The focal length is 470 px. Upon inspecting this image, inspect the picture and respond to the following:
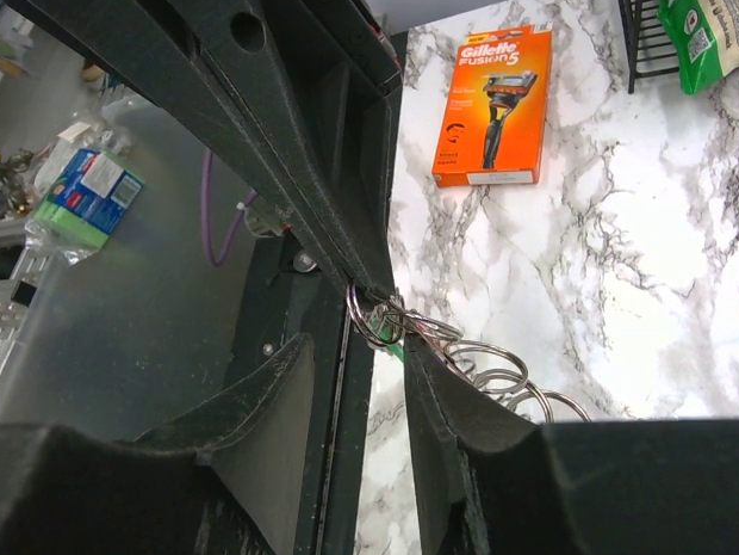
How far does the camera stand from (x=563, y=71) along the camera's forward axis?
485 mm

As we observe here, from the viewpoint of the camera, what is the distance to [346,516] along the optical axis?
0.375m

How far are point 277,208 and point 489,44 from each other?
1.550 feet

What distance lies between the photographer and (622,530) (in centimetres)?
2.9

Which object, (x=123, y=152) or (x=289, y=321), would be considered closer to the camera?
(x=289, y=321)

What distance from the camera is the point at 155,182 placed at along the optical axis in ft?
2.256

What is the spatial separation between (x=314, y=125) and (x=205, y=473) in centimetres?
11.5

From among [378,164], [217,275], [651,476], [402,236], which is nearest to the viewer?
[651,476]

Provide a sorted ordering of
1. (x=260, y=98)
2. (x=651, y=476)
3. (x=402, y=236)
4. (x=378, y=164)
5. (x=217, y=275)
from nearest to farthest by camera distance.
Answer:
(x=651, y=476), (x=260, y=98), (x=378, y=164), (x=402, y=236), (x=217, y=275)

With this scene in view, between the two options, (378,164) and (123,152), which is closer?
(378,164)

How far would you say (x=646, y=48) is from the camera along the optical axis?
1.432 feet

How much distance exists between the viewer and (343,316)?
460 mm

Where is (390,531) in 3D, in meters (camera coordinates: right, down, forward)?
(0.016, 0.195, 0.355)

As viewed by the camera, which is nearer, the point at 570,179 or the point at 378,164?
the point at 378,164

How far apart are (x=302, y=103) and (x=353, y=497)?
329 mm

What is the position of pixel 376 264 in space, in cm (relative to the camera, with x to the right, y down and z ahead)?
(0.2, -0.4, 14.0)

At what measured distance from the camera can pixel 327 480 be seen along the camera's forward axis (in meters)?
0.395

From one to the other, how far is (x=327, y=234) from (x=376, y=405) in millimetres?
297

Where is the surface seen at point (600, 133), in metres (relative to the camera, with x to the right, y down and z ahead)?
(0.217, -0.136, 0.436)

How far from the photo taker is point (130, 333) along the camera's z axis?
0.565m

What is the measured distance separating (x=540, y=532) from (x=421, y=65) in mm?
611

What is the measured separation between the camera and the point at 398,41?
24.34 inches

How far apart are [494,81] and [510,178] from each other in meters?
0.120
